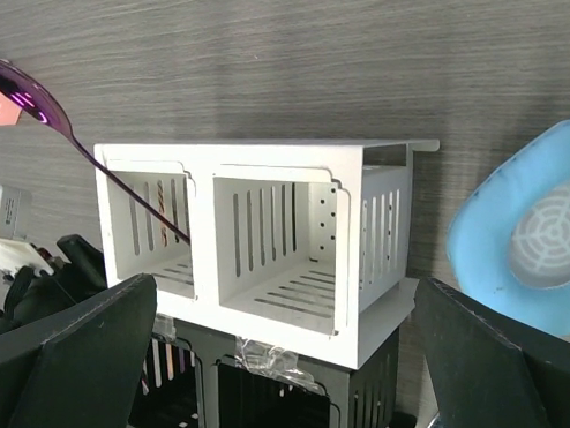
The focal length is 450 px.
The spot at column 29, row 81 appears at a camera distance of 24.8 cm.
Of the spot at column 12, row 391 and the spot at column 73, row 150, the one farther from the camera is the spot at column 73, row 150.
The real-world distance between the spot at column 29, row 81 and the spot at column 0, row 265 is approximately 16.9 cm.
